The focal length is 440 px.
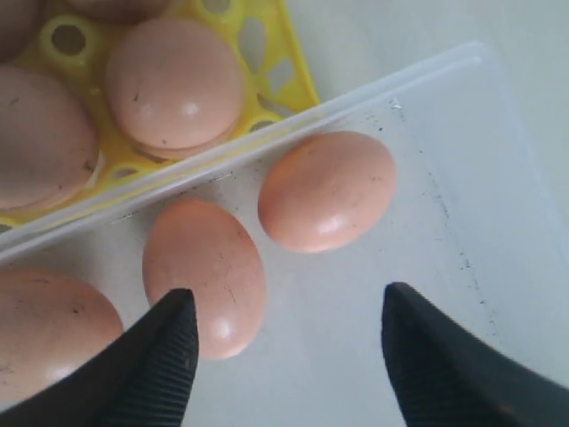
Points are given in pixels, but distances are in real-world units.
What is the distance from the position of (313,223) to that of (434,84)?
0.11 m

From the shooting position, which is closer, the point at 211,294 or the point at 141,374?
the point at 141,374

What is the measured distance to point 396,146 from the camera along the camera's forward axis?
20.8cm

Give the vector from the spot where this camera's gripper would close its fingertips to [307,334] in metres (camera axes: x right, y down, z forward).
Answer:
(0.009, 0.029, 0.079)

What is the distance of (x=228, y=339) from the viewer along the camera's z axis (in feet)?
0.49

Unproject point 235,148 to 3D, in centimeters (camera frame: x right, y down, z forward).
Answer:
(-1.5, -1.5, 13.5)

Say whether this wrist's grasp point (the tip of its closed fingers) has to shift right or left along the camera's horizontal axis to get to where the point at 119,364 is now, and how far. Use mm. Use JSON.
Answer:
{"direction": "left", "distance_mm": 31}

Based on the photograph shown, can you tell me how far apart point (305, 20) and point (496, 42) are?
99mm

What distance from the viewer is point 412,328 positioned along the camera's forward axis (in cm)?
9.4

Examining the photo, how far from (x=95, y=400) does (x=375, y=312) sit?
156 millimetres

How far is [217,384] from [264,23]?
0.15 metres

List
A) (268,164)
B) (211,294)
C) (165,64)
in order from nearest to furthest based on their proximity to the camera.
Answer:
(165,64)
(211,294)
(268,164)

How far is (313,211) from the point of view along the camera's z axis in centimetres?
15.4

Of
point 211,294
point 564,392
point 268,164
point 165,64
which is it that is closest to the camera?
point 564,392

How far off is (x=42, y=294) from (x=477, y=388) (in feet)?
0.43

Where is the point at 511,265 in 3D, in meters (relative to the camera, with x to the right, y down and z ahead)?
(0.115, 0.035, 0.222)

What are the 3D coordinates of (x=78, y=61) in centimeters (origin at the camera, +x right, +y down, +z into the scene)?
(-6.3, -4.2, 13.7)

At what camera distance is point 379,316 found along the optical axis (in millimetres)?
206

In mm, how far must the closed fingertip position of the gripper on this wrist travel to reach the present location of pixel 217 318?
37

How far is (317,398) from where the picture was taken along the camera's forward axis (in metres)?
0.20

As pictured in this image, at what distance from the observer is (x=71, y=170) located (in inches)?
5.00

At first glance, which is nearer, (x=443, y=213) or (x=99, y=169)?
(x=99, y=169)

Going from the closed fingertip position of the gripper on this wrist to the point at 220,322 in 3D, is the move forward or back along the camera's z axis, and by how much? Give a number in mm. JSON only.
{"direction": "forward", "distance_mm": 28}

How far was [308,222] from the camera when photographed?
0.15m

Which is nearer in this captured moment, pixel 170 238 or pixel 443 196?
pixel 170 238

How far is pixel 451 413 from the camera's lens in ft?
0.25

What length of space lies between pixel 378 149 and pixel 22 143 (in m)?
0.12
